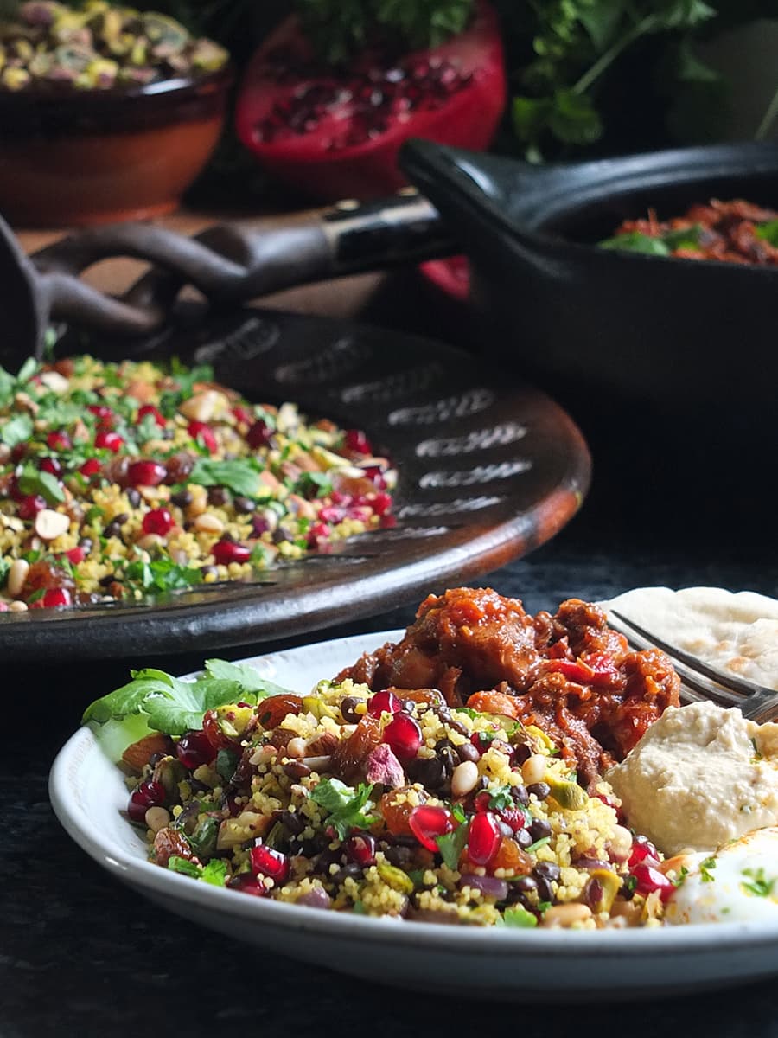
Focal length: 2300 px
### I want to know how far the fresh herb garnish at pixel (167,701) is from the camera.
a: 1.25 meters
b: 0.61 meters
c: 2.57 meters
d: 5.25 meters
b

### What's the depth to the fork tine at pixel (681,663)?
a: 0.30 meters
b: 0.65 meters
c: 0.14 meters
b

